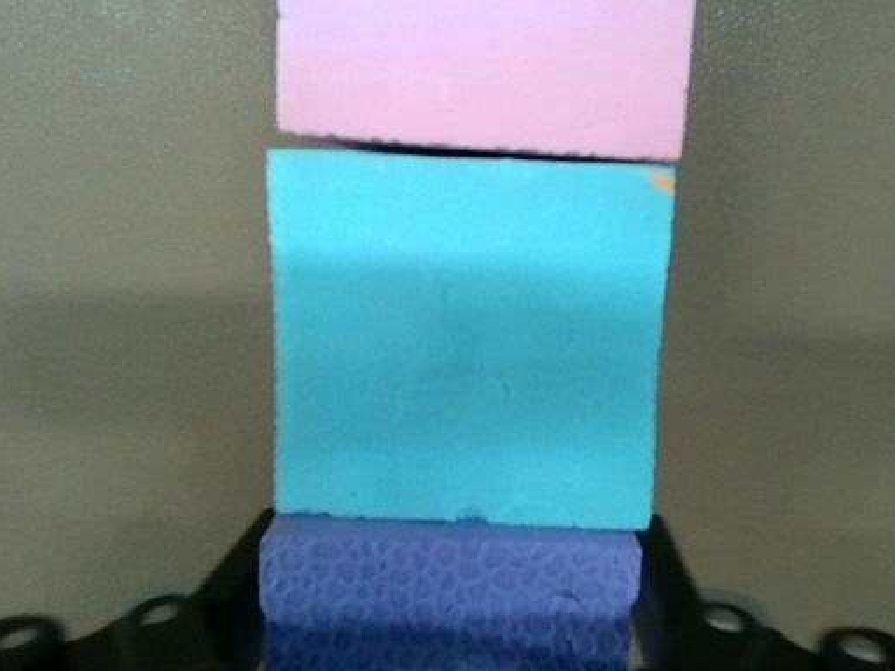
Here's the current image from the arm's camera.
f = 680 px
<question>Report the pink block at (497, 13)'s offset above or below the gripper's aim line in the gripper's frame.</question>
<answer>10.8 centimeters up</answer>
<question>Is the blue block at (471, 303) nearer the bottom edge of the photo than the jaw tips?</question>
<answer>no</answer>
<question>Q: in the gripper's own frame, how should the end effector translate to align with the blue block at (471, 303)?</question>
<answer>0.5 centimeters to the right / 6.7 centimeters up</answer>
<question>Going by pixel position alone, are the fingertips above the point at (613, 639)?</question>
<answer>yes</answer>
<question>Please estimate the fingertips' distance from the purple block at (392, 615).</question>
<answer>5.9 centimeters</answer>
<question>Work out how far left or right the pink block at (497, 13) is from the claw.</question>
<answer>0.9 centimeters to the right</answer>
